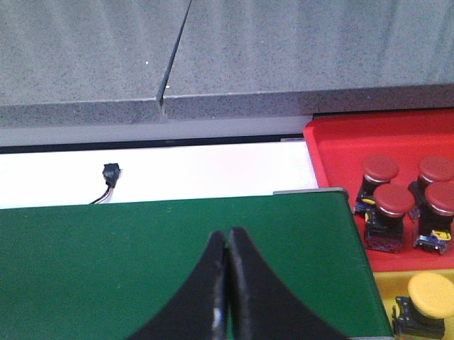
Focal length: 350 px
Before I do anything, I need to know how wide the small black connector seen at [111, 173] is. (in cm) Around 2.3 cm across.
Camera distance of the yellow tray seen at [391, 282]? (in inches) Somewhere near 13.4 in.
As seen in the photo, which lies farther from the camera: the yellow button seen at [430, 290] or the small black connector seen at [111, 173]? My answer is the small black connector.
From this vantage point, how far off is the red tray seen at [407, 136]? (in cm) Depth: 52.4 cm.
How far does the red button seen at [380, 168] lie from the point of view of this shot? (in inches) Around 15.0 in.
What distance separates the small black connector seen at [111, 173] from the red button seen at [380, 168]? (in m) I'd say 0.353 m.
